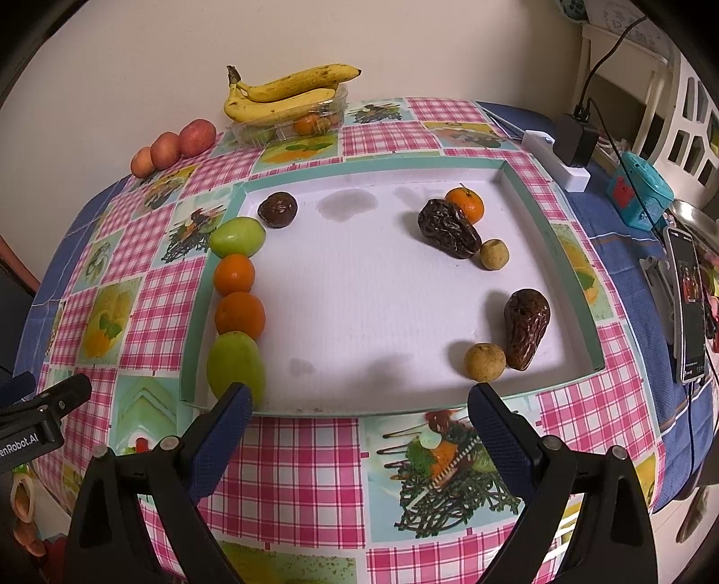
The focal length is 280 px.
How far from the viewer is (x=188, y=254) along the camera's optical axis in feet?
0.817

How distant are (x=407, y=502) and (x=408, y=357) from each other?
9.1cm

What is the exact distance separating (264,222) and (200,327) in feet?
0.400

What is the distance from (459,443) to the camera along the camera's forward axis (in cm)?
14.2

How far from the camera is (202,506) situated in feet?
0.426

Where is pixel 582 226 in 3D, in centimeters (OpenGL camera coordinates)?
(23.9, 8.8, -21.1)

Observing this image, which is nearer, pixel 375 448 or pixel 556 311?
pixel 375 448

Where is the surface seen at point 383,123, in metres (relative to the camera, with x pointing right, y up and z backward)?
(0.038, 0.277, -0.343)

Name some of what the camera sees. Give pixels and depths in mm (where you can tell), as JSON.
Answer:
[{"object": "green fruit", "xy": [235, 362], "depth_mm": 145}, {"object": "small orange", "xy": [468, 205], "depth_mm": 197}, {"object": "small tan fruit", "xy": [484, 360], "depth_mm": 143}, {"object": "clear box", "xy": [288, 124]}, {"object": "dark round fruit", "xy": [277, 209], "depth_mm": 219}, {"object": "dark wrinkled fruit", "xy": [526, 327], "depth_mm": 144}]

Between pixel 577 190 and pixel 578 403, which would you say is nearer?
pixel 578 403

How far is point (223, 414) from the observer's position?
0.078m

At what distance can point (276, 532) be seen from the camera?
0.395ft

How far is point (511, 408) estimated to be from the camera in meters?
0.146

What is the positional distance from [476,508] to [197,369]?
0.202 metres

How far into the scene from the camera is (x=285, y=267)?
217mm

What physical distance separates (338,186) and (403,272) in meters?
0.123

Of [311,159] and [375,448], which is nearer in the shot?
[375,448]

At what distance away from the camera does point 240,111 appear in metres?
0.285
